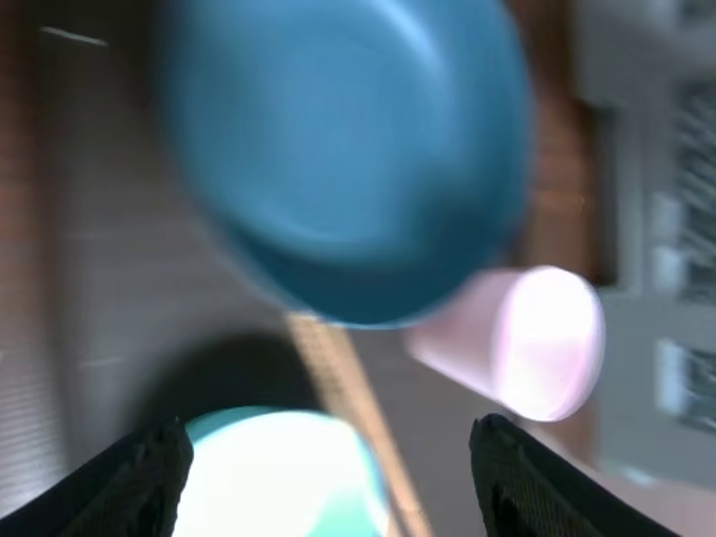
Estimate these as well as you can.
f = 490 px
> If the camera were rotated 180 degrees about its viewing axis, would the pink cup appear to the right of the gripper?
No.
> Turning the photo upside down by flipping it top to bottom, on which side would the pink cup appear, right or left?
Right.
